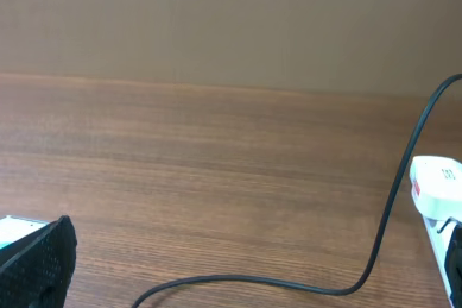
Prompt: Q: lateral offset of the phone located at (x=11, y=227) from the end effector's fingertips. Report lengths in inches.
Response: left by 8.8 inches

Prompt: If we only count the gripper's forward direction, how far is the phone located at (x=11, y=227) from the fingertips in inches?
Response: about 7.4 inches

